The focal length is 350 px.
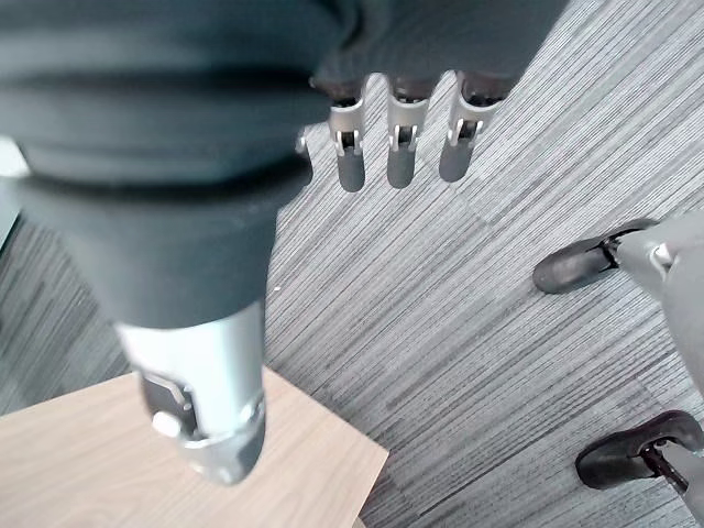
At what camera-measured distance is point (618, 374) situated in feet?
1.966

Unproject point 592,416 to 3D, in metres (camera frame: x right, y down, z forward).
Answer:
(0.459, 0.242, 0.621)

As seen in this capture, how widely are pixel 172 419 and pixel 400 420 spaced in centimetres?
73.1

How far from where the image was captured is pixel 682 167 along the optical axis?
21.42 inches

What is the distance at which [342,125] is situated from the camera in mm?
153

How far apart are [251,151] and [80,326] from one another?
4.195ft

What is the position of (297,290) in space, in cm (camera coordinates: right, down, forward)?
(-8.7, 2.3, 79.6)

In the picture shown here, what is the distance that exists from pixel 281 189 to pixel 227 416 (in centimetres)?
7.3

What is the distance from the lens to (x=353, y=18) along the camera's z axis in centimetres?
6.0

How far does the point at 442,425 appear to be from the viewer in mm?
724

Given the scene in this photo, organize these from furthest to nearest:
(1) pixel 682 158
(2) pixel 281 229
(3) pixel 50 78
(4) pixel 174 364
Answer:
(2) pixel 281 229 → (1) pixel 682 158 → (4) pixel 174 364 → (3) pixel 50 78

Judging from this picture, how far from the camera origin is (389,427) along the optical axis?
2.526 feet

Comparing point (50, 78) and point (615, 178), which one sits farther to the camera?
point (615, 178)

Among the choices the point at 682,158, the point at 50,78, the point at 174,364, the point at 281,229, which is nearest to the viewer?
the point at 50,78

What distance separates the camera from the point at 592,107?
57.2 centimetres

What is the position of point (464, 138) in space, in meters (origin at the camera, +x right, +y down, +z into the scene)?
(0.059, -0.065, 0.158)

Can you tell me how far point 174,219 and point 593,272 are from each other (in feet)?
2.130

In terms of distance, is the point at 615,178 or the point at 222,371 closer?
the point at 222,371

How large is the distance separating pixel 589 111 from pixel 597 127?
1.16 inches

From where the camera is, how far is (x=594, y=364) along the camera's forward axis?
1.998ft

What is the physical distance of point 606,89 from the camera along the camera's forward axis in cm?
56.4

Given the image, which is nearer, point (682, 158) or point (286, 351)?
point (682, 158)

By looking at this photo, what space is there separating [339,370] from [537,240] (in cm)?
47.8
